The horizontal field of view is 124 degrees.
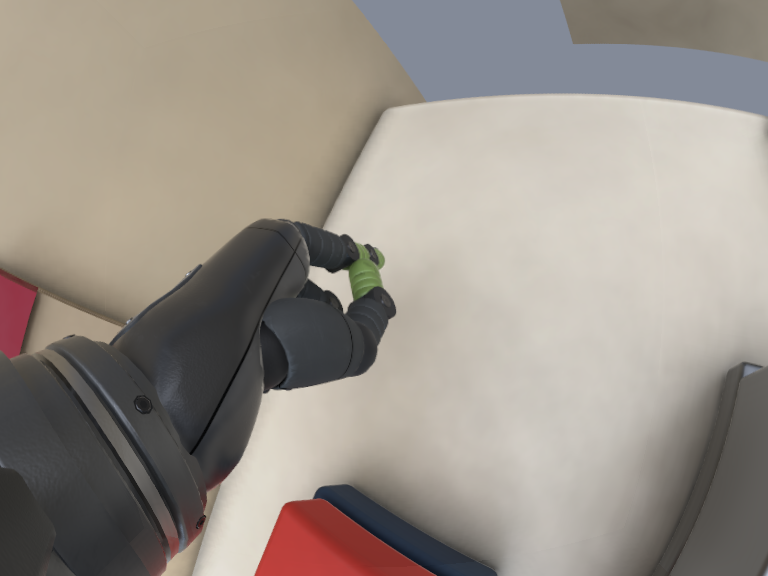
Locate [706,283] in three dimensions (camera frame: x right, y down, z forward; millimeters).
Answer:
(211, -3, 165)

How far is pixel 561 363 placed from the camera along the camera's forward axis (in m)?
0.21

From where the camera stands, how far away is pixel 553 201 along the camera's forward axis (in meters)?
0.25

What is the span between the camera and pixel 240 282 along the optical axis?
0.311ft

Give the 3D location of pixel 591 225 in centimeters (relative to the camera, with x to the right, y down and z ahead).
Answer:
(15.2, -4.6, 22.7)

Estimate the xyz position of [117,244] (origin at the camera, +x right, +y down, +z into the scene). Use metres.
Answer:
(-0.221, -0.036, 0.235)

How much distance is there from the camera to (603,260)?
0.701ft

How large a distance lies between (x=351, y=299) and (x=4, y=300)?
0.982 ft

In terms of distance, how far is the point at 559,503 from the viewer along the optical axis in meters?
0.17

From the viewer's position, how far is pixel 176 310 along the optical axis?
3.02 inches

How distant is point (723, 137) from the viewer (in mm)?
176

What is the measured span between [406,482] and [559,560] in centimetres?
12.2

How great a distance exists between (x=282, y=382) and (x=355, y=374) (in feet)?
0.12

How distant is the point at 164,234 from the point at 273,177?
0.13 m

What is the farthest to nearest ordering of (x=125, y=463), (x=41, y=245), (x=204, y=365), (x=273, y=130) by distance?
(x=273, y=130)
(x=41, y=245)
(x=204, y=365)
(x=125, y=463)

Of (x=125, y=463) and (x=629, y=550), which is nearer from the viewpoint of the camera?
(x=125, y=463)

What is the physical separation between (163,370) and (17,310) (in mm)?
237

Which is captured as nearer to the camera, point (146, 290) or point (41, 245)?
point (41, 245)

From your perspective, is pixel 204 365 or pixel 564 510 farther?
pixel 564 510

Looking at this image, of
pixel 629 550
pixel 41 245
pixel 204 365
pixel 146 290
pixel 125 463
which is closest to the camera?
pixel 125 463

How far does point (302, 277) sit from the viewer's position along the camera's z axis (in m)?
0.12

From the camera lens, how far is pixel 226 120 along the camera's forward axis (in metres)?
0.28

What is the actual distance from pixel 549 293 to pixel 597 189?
9.4cm
